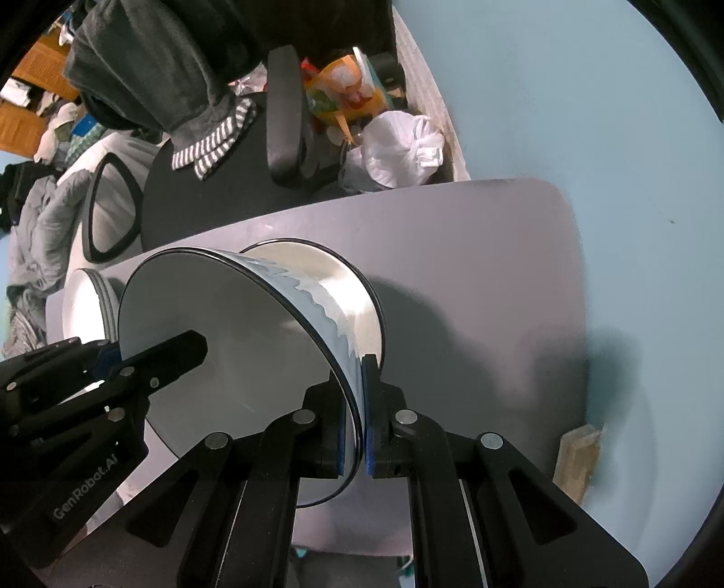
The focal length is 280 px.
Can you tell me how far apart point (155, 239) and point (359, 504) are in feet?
2.217

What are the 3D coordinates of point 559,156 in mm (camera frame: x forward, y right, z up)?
(177, 190, 126)

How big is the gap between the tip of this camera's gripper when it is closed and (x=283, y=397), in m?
0.046

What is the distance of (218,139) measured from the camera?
0.483 meters

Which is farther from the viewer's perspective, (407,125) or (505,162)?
(407,125)

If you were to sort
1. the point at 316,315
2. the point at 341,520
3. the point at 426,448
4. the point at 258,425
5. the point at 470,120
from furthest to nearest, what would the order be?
1. the point at 470,120
2. the point at 341,520
3. the point at 258,425
4. the point at 316,315
5. the point at 426,448

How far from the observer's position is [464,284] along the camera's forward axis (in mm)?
209

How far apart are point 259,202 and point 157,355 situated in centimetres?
45.3

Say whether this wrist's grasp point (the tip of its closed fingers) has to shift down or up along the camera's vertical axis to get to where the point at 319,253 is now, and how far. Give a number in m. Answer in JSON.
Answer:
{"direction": "up", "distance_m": 0.058}

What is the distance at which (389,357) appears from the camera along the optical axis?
0.220 m

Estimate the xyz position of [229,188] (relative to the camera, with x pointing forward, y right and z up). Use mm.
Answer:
(508, -253, 220)

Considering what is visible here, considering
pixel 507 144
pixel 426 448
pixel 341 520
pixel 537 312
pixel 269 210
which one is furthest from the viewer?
pixel 269 210

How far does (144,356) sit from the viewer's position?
0.305 ft

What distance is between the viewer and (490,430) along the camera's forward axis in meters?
0.203

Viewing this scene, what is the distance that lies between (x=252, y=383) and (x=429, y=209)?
182mm

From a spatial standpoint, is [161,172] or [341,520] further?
[161,172]

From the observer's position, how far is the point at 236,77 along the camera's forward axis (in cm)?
44.1

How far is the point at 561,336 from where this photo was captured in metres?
0.191

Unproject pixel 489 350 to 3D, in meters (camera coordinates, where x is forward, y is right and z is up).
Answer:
(0.205, 0.113, -0.045)

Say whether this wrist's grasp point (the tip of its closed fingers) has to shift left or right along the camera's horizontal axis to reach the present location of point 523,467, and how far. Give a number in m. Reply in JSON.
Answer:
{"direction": "right", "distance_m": 0.044}

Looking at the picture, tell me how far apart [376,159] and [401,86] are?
500 mm

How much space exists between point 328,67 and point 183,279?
2.599 feet

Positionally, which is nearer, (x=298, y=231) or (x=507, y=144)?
(x=298, y=231)

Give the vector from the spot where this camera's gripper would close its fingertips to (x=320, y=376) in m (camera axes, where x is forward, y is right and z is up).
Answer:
(0.011, -0.017, -0.006)

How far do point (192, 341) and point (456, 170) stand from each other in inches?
23.82

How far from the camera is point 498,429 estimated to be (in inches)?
7.95

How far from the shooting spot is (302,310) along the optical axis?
3.25 inches
